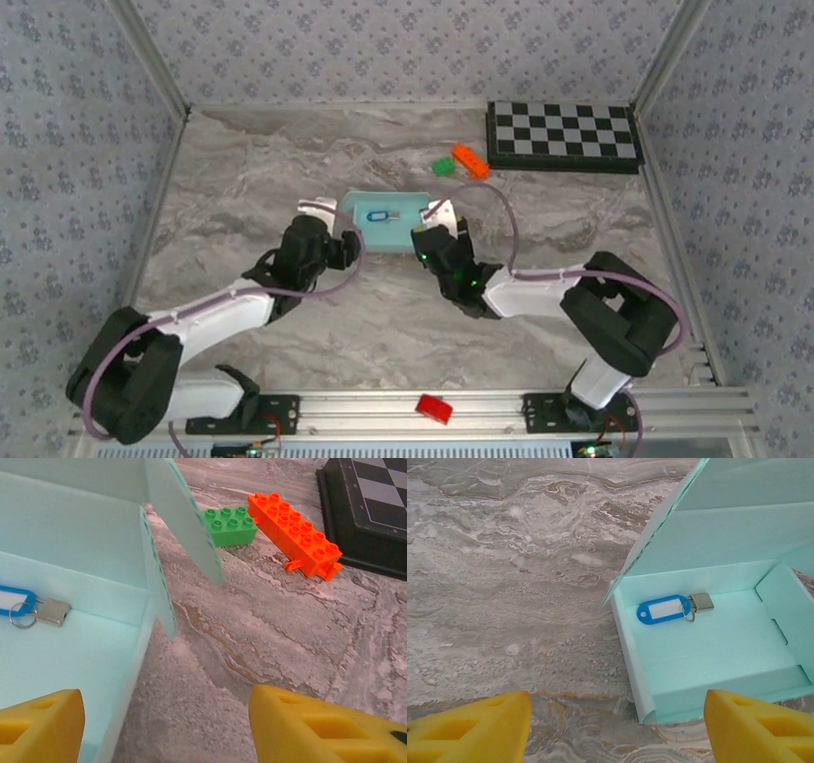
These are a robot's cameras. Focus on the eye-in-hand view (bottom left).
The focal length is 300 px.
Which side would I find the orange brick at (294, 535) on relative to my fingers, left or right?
Right.
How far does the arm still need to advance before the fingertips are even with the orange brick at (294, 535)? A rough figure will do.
20 centimetres.
